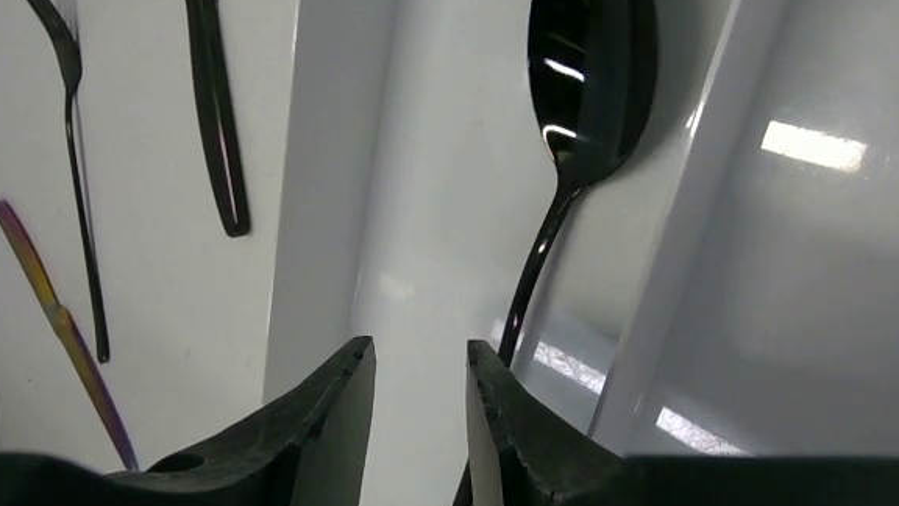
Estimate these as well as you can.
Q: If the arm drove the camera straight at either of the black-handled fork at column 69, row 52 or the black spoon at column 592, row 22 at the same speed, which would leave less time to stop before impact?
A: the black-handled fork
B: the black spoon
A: B
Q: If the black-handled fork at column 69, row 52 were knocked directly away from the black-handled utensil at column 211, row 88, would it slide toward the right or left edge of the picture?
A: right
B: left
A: B
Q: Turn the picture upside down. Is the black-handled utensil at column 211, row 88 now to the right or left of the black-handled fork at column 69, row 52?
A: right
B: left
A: B
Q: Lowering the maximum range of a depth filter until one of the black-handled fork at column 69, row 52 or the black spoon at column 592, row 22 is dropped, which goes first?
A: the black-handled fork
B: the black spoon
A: A
